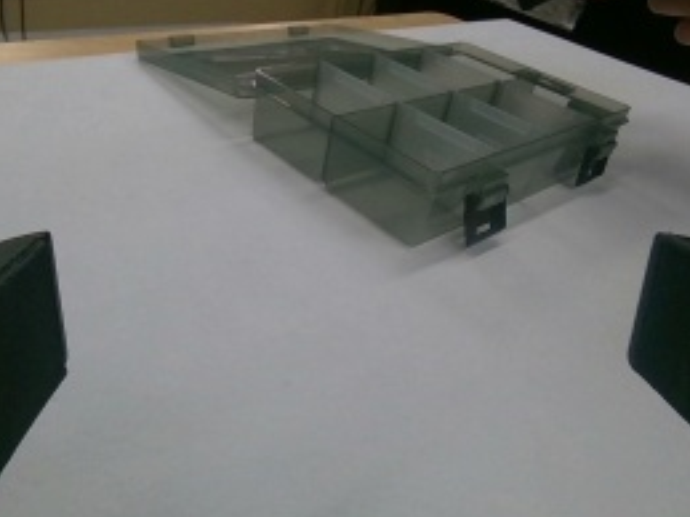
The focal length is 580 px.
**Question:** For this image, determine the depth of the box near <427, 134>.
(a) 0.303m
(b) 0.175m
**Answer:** a

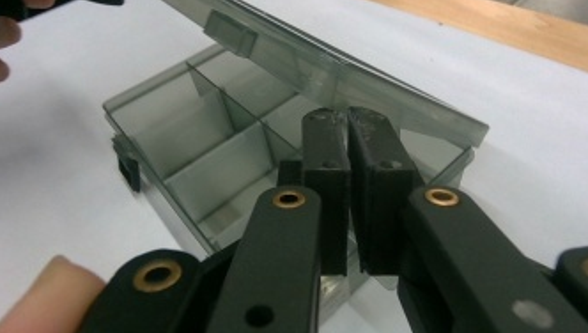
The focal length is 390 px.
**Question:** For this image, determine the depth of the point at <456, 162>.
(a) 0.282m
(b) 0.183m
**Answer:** b

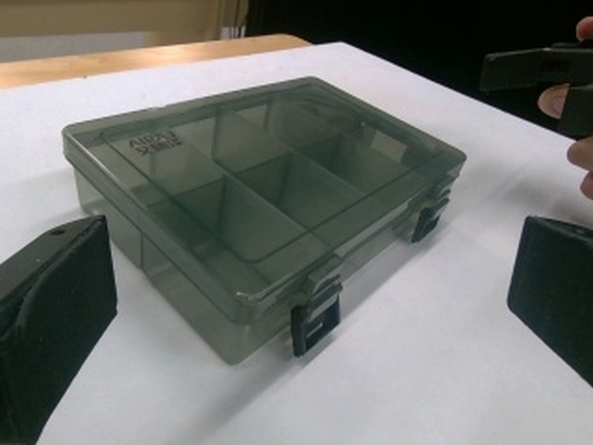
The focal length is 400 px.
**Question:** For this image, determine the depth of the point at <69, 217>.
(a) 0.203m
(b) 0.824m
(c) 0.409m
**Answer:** a

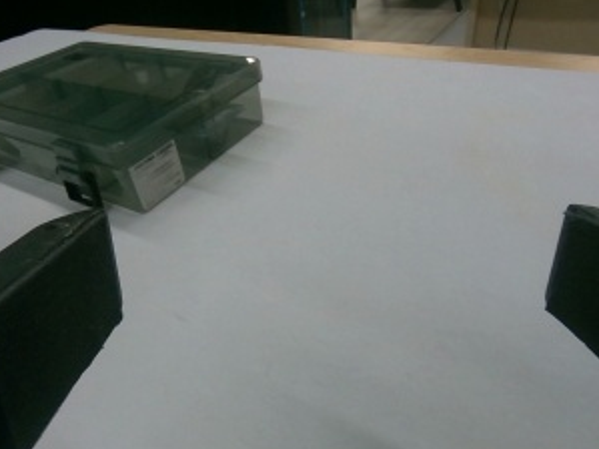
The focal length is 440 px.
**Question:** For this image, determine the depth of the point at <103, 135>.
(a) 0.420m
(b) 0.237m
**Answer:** b

